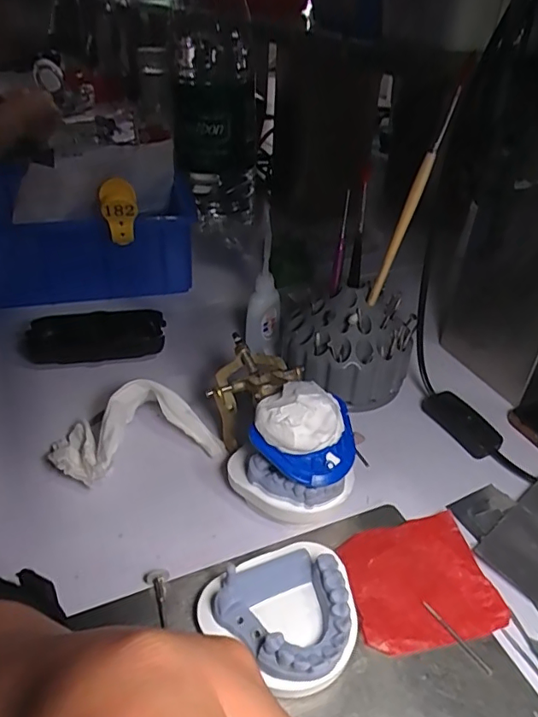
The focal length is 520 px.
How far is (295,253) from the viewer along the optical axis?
0.557 meters

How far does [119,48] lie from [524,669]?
182.6 centimetres

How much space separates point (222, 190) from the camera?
69.1 cm

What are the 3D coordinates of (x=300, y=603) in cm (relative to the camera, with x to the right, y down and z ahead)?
(1.6, 12.8, 27.3)

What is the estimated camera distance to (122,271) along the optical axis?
0.530 m

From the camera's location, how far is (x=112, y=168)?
507 millimetres

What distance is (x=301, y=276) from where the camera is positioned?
21.75 inches

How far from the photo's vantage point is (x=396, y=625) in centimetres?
27.7

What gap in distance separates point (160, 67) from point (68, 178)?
30.3 centimetres

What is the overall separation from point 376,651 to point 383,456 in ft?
0.471

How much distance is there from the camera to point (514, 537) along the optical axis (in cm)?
31.7

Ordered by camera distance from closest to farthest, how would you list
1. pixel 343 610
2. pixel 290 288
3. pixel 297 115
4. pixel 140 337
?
pixel 343 610, pixel 140 337, pixel 290 288, pixel 297 115

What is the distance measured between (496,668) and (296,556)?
4.42 inches

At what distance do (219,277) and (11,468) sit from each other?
0.990 feet

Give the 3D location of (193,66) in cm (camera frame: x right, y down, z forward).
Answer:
(-8.5, -32.7, 58.7)

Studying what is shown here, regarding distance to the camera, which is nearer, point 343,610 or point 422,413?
point 343,610

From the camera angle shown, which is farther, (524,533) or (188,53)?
(188,53)

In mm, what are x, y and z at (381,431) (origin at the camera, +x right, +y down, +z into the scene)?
(86, 56, 401)

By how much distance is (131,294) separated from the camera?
0.547 m

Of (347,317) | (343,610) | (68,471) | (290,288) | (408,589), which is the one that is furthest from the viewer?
(290,288)

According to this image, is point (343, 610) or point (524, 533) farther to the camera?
point (524, 533)

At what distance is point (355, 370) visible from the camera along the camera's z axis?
0.394m

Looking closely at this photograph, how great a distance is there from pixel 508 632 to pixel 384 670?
0.072 m
